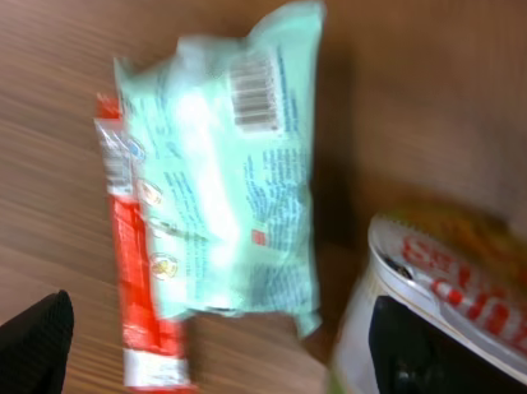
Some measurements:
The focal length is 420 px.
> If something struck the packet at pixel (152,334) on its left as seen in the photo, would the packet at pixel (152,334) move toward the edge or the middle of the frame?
the middle
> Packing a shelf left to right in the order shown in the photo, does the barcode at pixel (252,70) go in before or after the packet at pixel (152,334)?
after
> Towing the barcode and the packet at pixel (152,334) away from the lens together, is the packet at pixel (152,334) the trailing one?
no
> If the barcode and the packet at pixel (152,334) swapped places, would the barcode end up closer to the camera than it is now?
no
